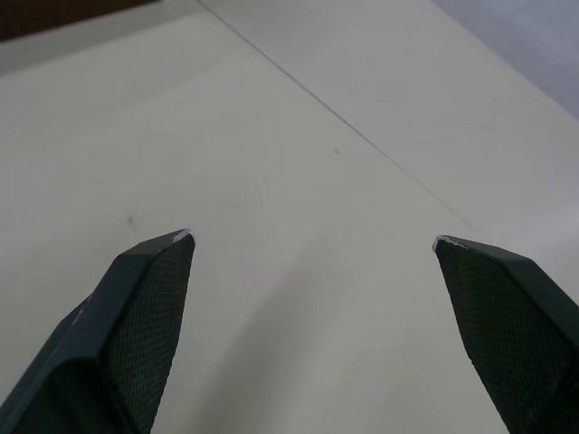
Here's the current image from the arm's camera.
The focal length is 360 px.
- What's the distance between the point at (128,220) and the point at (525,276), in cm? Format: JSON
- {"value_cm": 14.2}
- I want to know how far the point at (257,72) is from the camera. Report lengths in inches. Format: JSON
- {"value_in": 9.8}
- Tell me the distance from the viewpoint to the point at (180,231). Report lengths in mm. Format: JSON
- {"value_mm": 103}
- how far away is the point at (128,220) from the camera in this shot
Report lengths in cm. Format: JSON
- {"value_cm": 15.0}
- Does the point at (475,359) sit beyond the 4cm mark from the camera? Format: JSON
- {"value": true}
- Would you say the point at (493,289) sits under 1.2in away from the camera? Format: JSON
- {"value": false}
